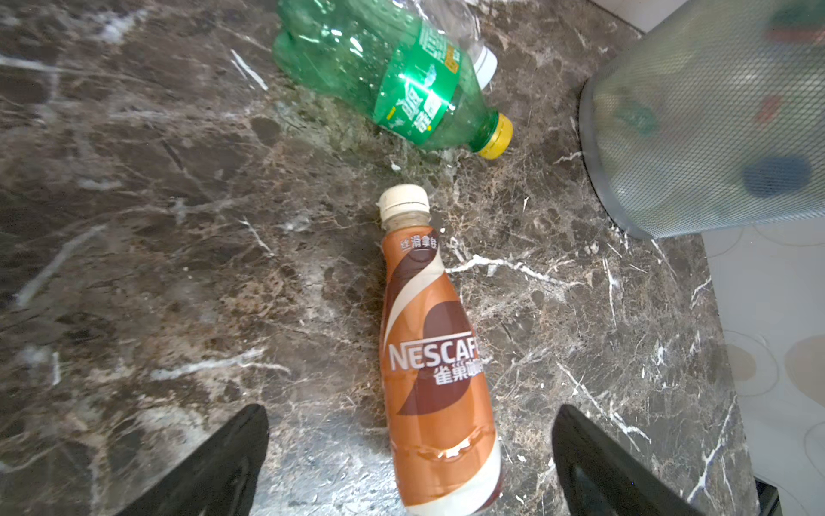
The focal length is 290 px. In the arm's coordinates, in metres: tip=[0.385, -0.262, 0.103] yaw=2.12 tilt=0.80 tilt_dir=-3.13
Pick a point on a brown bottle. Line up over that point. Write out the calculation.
Brown bottle: at (435, 357)
Where the gripper would land: (333, 377)
Offset right in the picture ≈ 0.036 m
Offset up in the picture ≈ 0.014 m
Picture right, in the arm's axes = (cos(yaw), sin(yaw)) = (cos(2.12), sin(2.12)) = (-0.522, 0.853)
Picture up, in the arm's axes = (-sin(yaw), cos(yaw)) = (-0.853, -0.522)
Move = offset right × picture right + offset up × picture up = 0.036 × (-0.522, 0.853) + 0.014 × (-0.853, -0.522) = (-0.031, 0.023) m
Goal = tip + move = (0.385, -0.262) + (-0.031, 0.023) = (0.354, -0.239) m
Distance to move = √((-0.031)² + 0.023²) = 0.039 m
Lined up already (within 0.02 m)? 0.039 ≥ 0.02, so no
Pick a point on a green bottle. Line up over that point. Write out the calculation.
Green bottle: at (388, 76)
Where the gripper would land: (333, 377)
Offset right in the picture ≈ 0.009 m
Offset up in the picture ≈ 0.156 m
Picture right, in the arm's axes = (cos(yaw), sin(yaw)) = (cos(2.12), sin(2.12)) = (-0.522, 0.853)
Picture up, in the arm's axes = (-sin(yaw), cos(yaw)) = (-0.853, -0.522)
Move = offset right × picture right + offset up × picture up = 0.009 × (-0.522, 0.853) + 0.156 × (-0.853, -0.522) = (-0.138, -0.074) m
Goal = tip + move = (0.385, -0.262) + (-0.138, -0.074) = (0.247, -0.336) m
Distance to move = √((-0.138)² + (-0.074)²) = 0.157 m
Lined up already (within 0.02 m)? 0.157 ≥ 0.02, so no
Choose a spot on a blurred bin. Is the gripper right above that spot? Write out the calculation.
Blurred bin: at (704, 116)
Where the gripper would land: (333, 377)
Offset right in the picture ≈ 0.283 m
Offset up in the picture ≈ 0.192 m
Picture right, in the arm's axes = (cos(yaw), sin(yaw)) = (cos(2.12), sin(2.12)) = (-0.522, 0.853)
Picture up, in the arm's axes = (-sin(yaw), cos(yaw)) = (-0.853, -0.522)
Move = offset right × picture right + offset up × picture up = 0.283 × (-0.522, 0.853) + 0.192 × (-0.853, -0.522) = (-0.312, 0.141) m
Goal = tip + move = (0.385, -0.262) + (-0.312, 0.141) = (0.073, -0.121) m
Distance to move = √((-0.312)² + 0.141²) = 0.342 m
Lined up (within 0.02 m)? 0.342 ≥ 0.02, so no
